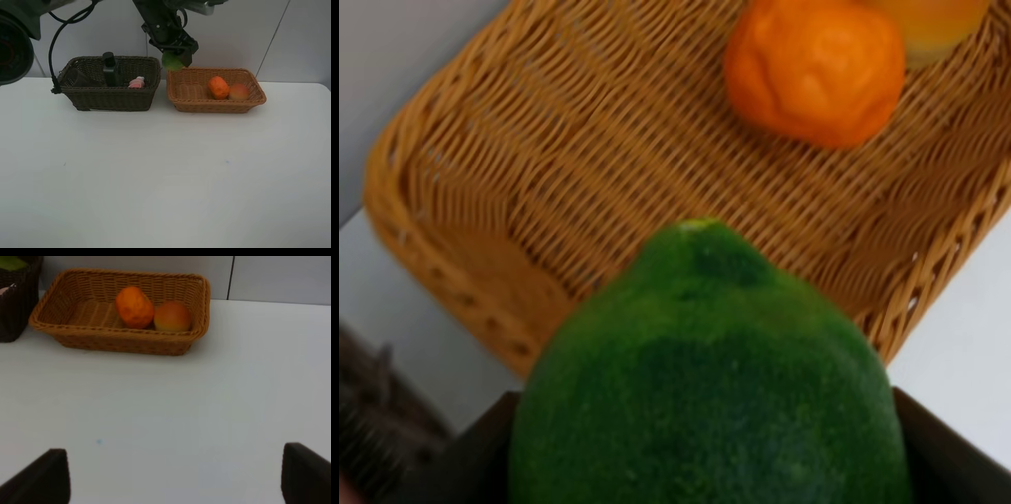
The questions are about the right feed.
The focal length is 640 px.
The forward offset of the orange at (817, 67) from the gripper's fingertips along the tool axis is 121mm.
The side of the gripper that the red-yellow peach at (927, 16) is on is the right.
Looking through the camera, the red-yellow peach at (927, 16) is about 247mm away.
Measured left/right from the fingertips, the orange at (817, 67) sits 44mm to the right.
